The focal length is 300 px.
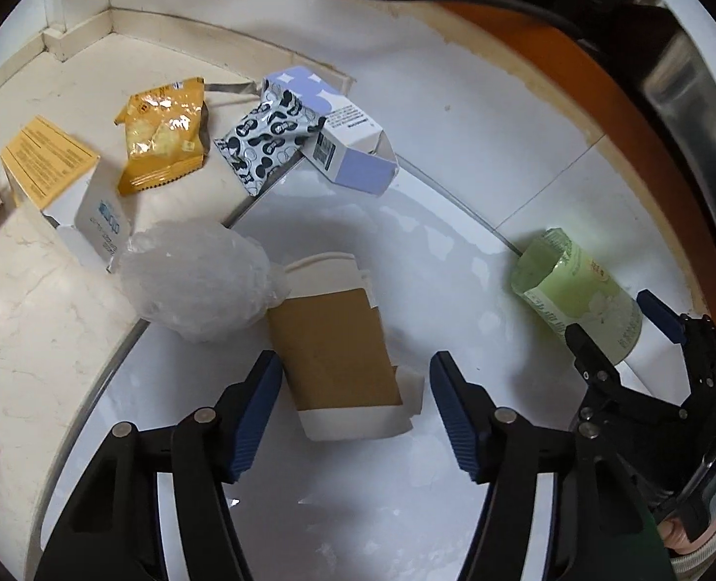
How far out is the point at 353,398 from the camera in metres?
0.111

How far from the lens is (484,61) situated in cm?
12.7

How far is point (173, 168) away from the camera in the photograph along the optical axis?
5.76 inches

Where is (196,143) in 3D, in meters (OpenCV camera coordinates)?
(-0.096, -0.085, 0.145)

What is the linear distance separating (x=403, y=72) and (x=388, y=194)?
0.086 metres

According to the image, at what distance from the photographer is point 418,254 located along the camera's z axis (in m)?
0.191

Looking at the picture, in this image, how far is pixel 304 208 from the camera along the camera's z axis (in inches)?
7.01

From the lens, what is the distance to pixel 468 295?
0.193 m

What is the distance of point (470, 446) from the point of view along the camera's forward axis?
0.234 ft

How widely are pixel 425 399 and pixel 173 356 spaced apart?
136 millimetres

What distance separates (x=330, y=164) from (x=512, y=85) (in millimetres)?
124

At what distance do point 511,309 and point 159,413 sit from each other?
230mm

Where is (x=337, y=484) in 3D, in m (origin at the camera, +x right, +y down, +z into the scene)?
(-0.011, 0.099, 0.132)

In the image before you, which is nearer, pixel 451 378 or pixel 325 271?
pixel 451 378

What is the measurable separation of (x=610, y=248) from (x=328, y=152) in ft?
0.709

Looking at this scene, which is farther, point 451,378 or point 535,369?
point 535,369

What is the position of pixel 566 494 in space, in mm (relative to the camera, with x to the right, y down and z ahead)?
(51, 51, 49)

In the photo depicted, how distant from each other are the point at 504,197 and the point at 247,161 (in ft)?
0.574

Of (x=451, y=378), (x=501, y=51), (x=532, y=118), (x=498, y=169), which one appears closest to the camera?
(x=451, y=378)

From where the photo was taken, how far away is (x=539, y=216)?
0.189 metres

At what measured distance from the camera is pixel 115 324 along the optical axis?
0.120 m

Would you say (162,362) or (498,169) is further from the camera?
(498,169)

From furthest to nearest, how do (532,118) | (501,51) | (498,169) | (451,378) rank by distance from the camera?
(498,169) → (532,118) → (501,51) → (451,378)
